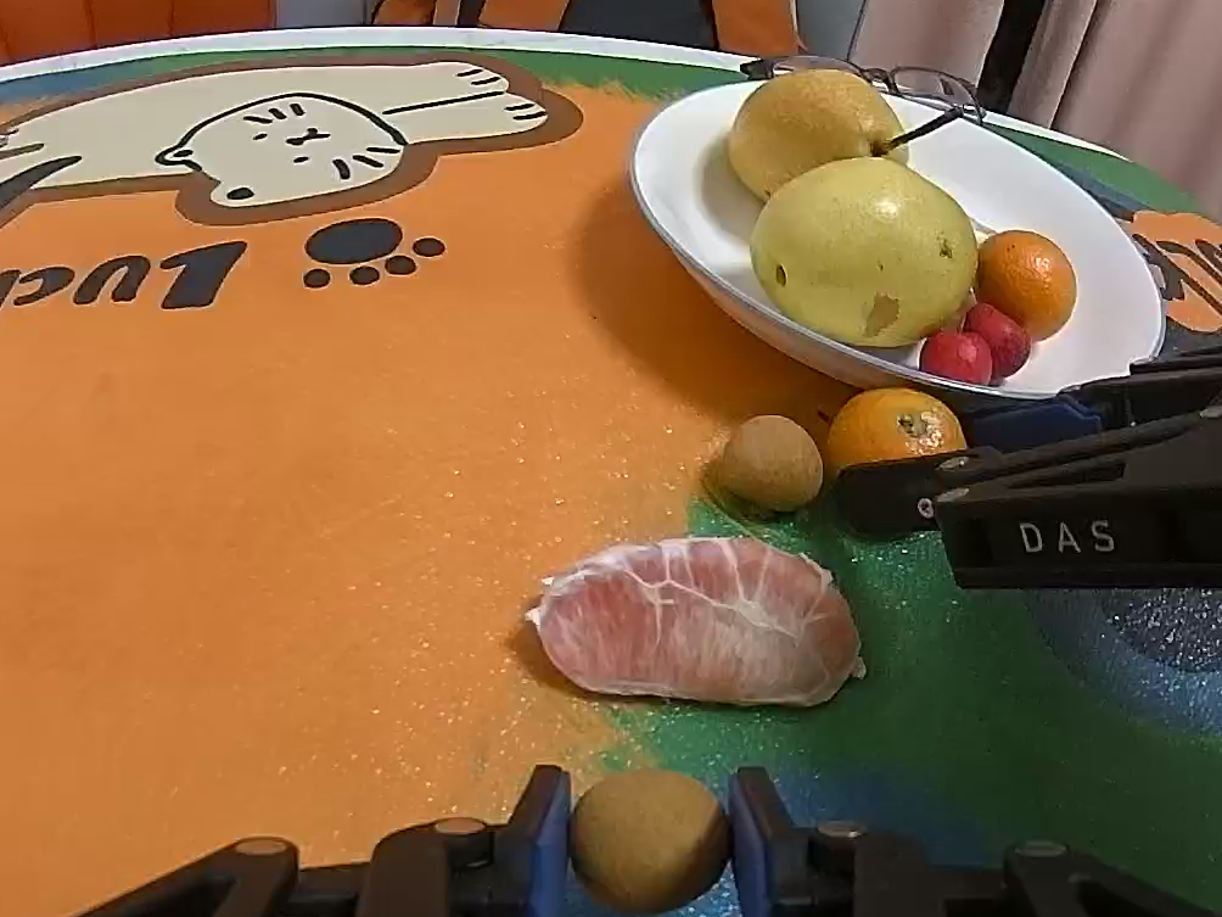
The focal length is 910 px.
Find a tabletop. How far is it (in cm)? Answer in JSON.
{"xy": [201, 518], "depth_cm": 23.3}
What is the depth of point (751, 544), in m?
0.215
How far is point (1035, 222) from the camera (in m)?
0.344
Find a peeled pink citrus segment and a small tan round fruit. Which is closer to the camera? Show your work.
Peeled pink citrus segment: pixel (700, 621), depth ≈ 21.2 cm
Small tan round fruit: pixel (648, 840), depth ≈ 14.1 cm
Depths: 14.1 < 21.2
Answer: small tan round fruit
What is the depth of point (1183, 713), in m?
0.233
